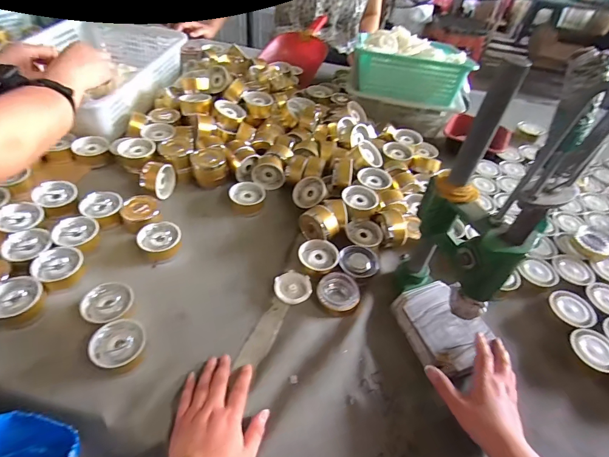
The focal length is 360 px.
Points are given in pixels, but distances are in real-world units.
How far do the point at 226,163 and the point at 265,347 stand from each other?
15.76 inches

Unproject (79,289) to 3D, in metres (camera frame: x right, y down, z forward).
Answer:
(-0.353, 0.095, 0.566)

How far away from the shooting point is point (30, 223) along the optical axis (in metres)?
0.634

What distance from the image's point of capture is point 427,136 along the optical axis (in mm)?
995

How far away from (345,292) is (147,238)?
35.3cm

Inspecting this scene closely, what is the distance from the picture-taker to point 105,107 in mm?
772

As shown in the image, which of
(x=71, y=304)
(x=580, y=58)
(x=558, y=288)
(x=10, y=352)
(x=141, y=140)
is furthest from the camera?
(x=141, y=140)

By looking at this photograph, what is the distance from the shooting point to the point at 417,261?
58.3 cm

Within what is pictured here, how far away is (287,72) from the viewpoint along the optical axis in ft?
3.576

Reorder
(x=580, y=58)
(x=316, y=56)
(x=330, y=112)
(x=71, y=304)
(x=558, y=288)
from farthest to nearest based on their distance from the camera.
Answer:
(x=316, y=56) > (x=330, y=112) > (x=558, y=288) > (x=71, y=304) > (x=580, y=58)

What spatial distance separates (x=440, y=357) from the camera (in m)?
0.519

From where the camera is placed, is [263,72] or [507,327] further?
[263,72]

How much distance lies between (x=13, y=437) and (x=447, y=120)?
1.036 m

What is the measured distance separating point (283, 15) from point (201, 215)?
47.78 inches

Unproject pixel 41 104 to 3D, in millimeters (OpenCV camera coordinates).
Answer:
(-360, -170, 495)

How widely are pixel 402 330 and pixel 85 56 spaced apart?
755 millimetres

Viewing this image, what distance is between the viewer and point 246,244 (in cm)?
69.6

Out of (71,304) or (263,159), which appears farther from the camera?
(263,159)

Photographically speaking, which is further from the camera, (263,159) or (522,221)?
(263,159)

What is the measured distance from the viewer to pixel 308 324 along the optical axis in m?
0.565

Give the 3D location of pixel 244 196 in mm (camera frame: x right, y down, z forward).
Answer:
(-121, -65, 732)

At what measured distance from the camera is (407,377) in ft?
1.741

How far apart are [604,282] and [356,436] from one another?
1.777 feet
